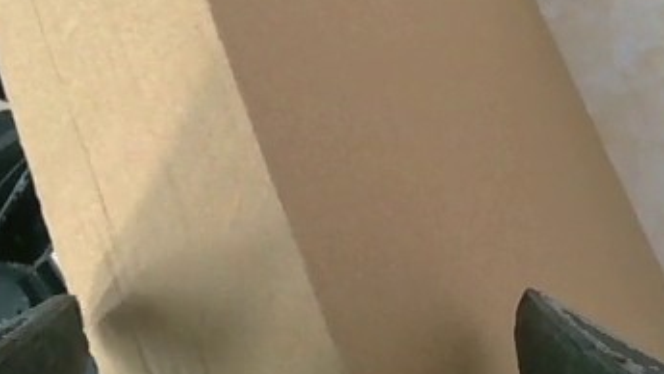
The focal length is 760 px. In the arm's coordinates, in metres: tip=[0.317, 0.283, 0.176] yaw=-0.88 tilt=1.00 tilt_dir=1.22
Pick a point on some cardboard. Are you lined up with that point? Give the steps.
Cardboard: at (314, 149)
Spot straight below the gripper: (302, 311)
Gap right in the image ≈ 0.008 m
Gap up in the image ≈ 0.031 m
Image right, in the arm's axes = (cos(yaw), sin(yaw)) = (cos(-0.88), sin(-0.88)) = (0.637, -0.771)
Image up, in the arm's axes = (-sin(yaw), cos(yaw)) = (0.771, 0.637)
Move = gap right × image right + gap up × image up = 0.008 × (0.637, -0.771) + 0.031 × (0.771, 0.637) = (0.029, 0.014) m
New position = tip + move = (0.317, 0.283) + (0.029, 0.014) = (0.346, 0.297) m
Length of the move = √(0.029² + 0.014²) = 0.032 m
Lined up (within 0.02 m)? 0.032 ≥ 0.02, so no
